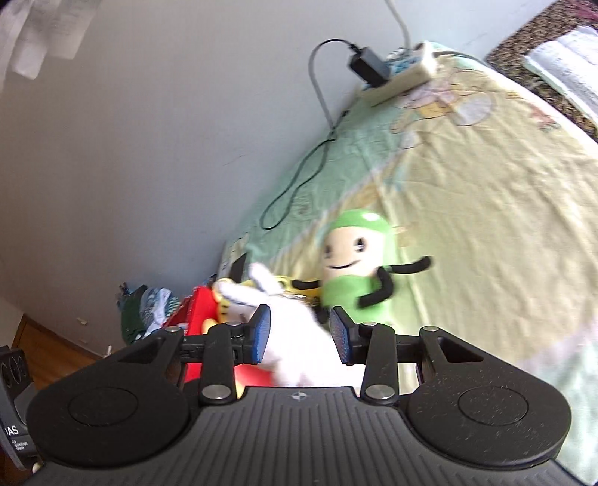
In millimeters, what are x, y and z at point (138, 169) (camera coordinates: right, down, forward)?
(-454, -205, 662)

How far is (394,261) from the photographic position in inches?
11.04

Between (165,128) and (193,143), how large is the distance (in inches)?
3.24

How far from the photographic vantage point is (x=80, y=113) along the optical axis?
50.6 cm

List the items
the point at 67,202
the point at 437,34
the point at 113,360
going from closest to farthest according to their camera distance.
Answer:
the point at 113,360, the point at 437,34, the point at 67,202

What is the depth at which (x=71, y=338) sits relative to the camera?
1750 millimetres

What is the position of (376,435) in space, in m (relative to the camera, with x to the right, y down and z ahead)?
(0.014, 0.037, 0.043)

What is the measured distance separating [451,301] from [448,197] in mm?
110

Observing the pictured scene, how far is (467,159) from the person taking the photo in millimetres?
249

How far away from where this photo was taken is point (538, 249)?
0.156 meters

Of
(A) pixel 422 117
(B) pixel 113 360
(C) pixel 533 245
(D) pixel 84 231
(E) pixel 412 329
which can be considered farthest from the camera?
(D) pixel 84 231

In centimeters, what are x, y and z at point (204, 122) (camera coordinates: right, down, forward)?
(-22.7, -28.3, 58.0)

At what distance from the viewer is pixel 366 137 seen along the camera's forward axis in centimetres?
44.4

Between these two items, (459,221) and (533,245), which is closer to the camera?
(533,245)

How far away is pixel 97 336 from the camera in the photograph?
1597mm

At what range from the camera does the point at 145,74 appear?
18.59 inches

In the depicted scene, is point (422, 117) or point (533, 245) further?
point (422, 117)

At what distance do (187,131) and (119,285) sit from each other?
2.838 ft

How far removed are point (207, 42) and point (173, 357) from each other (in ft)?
1.973

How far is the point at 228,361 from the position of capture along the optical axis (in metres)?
0.072

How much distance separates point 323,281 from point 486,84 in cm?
32.1

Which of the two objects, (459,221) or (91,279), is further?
(91,279)

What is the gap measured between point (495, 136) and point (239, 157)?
0.565 metres
